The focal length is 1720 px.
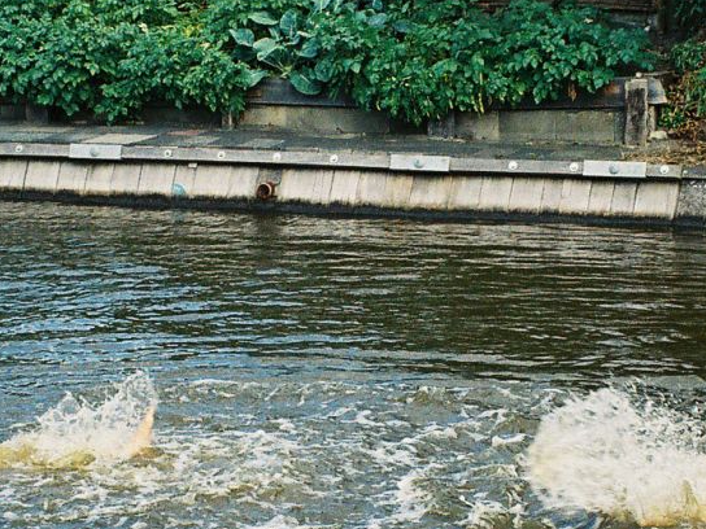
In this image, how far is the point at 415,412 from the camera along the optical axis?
34.8ft

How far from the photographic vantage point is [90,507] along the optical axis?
898cm

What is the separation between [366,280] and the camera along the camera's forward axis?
15.0 metres

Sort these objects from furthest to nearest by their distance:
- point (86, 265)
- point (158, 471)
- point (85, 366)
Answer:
1. point (86, 265)
2. point (85, 366)
3. point (158, 471)

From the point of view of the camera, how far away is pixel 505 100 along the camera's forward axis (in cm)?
1976

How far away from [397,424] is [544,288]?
4.45 m

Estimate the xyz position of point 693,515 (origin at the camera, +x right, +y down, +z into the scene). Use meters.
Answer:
(1.72, 1.27, 8.71)

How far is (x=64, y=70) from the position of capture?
21647mm

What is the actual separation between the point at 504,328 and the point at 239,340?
201 cm

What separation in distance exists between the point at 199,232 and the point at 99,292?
3.35 m

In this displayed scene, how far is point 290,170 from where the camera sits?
19.3m

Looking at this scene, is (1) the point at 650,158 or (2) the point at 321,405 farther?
(1) the point at 650,158

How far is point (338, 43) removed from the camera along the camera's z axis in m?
20.4

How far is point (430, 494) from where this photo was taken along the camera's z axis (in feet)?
29.8

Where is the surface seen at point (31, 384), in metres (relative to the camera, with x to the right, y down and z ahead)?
(-2.15, 0.80, 11.50)

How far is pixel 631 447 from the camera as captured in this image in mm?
9487

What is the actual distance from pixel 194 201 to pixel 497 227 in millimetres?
3697

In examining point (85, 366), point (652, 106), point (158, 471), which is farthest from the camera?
point (652, 106)

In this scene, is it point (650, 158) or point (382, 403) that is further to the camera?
point (650, 158)

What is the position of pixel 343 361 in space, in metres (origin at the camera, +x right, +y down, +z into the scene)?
(-0.07, 0.67, 11.94)

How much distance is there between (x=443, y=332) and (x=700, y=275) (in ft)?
10.6

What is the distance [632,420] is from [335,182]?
9.42 metres

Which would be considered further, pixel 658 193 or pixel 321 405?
pixel 658 193
